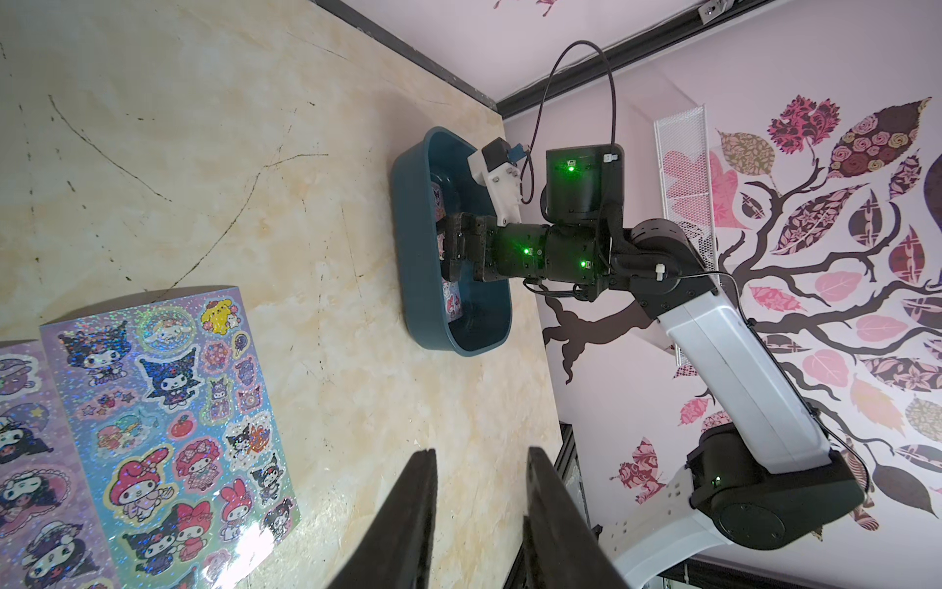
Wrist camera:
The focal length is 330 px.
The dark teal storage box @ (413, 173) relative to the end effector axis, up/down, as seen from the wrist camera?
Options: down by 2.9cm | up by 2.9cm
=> up by 2.9cm
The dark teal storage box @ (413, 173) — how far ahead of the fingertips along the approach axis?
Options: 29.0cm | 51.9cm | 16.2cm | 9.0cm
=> 29.0cm
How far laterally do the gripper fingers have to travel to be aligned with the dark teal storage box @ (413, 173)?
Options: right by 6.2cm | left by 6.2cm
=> left by 6.2cm
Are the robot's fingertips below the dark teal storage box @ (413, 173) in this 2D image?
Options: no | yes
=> yes
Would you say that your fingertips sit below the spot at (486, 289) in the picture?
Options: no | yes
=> yes
